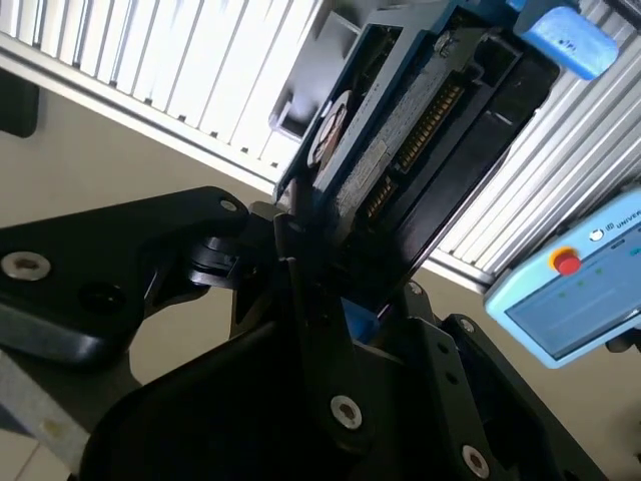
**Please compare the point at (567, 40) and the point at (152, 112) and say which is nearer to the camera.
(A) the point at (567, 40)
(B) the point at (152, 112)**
A

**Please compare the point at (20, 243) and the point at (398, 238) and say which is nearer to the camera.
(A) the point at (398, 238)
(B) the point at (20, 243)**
B

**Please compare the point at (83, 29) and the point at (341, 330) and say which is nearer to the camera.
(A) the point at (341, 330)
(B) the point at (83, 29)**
A

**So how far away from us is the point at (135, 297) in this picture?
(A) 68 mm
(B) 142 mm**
A

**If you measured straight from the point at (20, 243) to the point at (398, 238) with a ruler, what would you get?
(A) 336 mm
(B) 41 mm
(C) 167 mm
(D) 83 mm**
D

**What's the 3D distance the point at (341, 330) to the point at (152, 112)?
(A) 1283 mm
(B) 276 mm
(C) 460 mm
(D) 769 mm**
C

